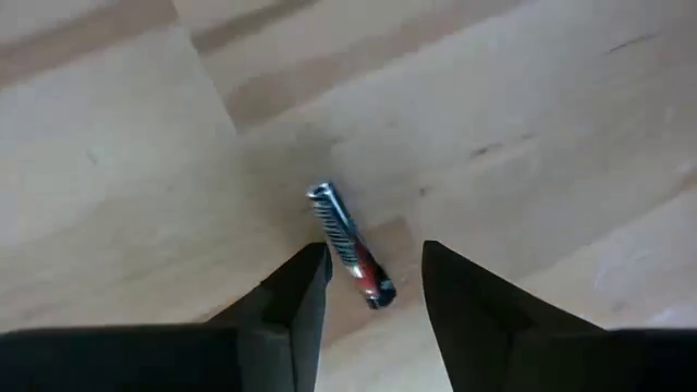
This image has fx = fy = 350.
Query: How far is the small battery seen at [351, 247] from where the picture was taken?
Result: approximately 106 mm
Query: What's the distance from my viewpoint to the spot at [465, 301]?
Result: approximately 72 mm
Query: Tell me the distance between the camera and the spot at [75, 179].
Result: approximately 92 mm
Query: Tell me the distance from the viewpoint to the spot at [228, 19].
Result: approximately 94 mm
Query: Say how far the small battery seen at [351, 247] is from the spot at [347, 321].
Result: approximately 25 mm
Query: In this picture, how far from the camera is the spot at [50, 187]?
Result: approximately 91 mm
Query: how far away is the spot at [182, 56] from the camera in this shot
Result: approximately 93 mm
